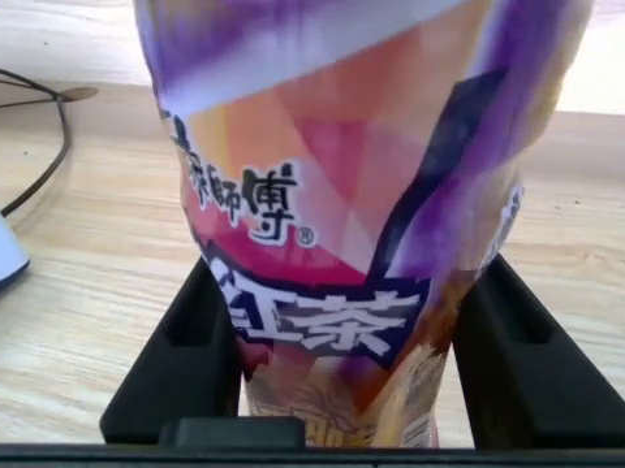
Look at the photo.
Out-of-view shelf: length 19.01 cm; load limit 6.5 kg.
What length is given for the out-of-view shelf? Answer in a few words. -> 19.01 cm
Which of the label near [347, 234] or the point at [103, 269] is the shorter distance from the camera? -> the label near [347, 234]
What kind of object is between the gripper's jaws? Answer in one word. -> Container
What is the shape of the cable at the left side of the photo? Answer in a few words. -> Thin and curved
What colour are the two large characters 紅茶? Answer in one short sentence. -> The two large characters are white.
